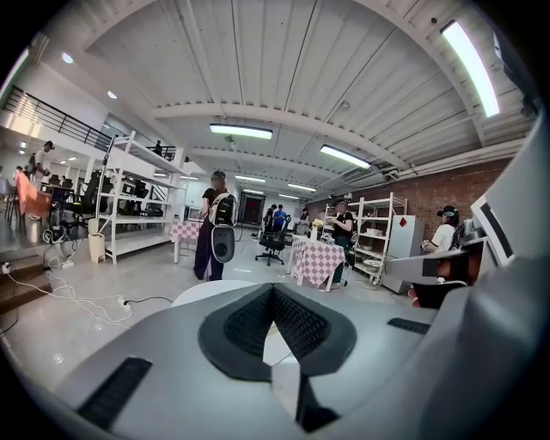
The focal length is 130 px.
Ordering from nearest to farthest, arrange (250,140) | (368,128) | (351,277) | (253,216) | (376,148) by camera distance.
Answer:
(368,128) < (376,148) < (351,277) < (250,140) < (253,216)

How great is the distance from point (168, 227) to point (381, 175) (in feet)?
19.045

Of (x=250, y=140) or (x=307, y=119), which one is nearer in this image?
(x=307, y=119)

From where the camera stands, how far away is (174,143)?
272.7cm

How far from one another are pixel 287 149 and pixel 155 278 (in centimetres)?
381.9

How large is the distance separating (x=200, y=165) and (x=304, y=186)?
4154 mm

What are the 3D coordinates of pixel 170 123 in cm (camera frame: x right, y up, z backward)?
(-234.0, 232.5, -215.4)

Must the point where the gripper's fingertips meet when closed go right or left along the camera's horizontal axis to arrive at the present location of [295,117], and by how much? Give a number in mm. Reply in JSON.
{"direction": "right", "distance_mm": 418}

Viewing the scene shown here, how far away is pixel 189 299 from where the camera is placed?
436 millimetres

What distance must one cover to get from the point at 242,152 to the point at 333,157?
2.649 meters

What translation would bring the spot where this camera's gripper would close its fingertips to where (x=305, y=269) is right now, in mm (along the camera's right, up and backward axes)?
(477, -601, -1566)

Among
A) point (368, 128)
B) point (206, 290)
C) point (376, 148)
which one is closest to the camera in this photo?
point (206, 290)

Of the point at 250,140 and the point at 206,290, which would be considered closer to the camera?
the point at 206,290

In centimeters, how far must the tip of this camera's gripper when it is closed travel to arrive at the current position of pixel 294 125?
248.9

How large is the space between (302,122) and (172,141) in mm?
3237

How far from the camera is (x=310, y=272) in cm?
168.0

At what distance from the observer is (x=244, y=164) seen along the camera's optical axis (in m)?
4.478

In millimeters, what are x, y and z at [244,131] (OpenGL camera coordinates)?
(-458, 1623, -2042)

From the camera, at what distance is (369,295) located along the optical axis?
171.8 centimetres

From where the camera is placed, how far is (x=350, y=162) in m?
3.067

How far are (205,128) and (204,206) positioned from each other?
2293 mm

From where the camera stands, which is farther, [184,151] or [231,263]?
[184,151]

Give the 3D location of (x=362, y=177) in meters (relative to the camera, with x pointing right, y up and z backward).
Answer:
(2.567, 1.233, -3.058)

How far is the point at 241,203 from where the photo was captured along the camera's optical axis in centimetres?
542.4

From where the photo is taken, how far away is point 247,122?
2243 mm

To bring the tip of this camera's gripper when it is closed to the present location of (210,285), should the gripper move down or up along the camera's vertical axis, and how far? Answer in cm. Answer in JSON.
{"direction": "down", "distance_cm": 26.7}

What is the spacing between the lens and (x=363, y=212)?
138.52 inches
